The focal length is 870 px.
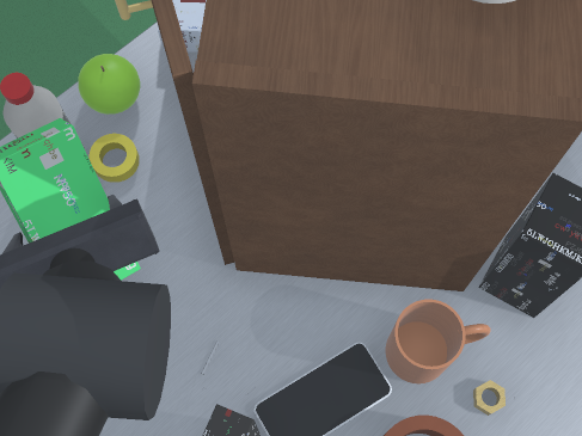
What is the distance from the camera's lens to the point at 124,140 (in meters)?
1.05

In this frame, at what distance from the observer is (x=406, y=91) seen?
1.899ft

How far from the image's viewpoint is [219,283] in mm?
1013

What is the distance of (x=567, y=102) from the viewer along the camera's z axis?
57.6cm

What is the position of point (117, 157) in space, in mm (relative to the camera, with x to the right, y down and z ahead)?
(-209, -74, 1065)

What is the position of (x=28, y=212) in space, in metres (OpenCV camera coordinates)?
(-0.264, -0.006, 0.892)

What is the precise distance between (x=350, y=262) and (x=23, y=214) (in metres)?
0.34

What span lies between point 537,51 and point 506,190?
0.473 ft

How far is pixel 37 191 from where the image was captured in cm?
89.1

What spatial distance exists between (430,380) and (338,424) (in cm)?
11.3

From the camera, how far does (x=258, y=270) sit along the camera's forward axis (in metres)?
1.01

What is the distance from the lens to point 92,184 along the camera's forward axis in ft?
3.02

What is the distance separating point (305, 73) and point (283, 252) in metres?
0.37

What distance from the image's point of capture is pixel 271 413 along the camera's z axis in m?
0.96

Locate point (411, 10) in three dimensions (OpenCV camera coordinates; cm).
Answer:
(8.4, -14.5, 60.0)

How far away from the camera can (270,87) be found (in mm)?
580
